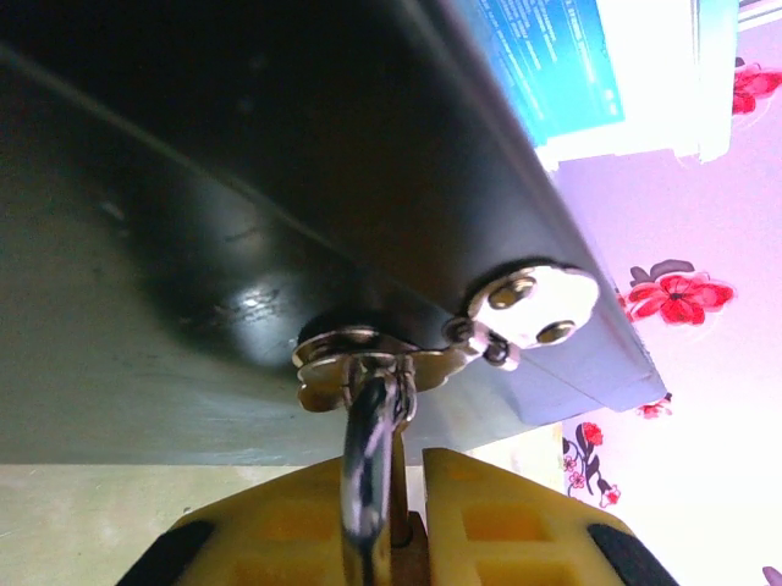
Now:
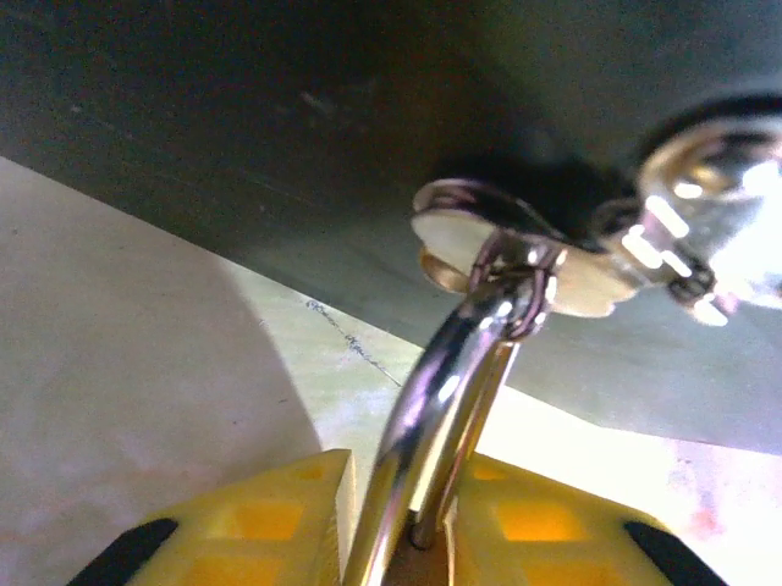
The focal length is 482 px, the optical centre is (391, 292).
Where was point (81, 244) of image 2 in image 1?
out of view
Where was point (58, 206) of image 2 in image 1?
out of view
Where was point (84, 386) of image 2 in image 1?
out of view
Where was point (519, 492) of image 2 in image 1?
on the gripper
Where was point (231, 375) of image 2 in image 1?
out of view
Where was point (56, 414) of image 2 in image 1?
out of view
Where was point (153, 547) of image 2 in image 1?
on the gripper
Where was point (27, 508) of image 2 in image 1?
out of view
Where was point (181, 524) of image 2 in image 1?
on the gripper
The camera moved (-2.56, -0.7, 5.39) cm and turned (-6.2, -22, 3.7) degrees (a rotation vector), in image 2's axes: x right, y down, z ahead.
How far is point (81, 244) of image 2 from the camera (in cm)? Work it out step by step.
In image 1: out of view, so can't triangulate
Depth ≈ 7.4 cm
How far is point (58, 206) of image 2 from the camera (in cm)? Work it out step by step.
In image 1: out of view, so can't triangulate
Depth ≈ 7.2 cm
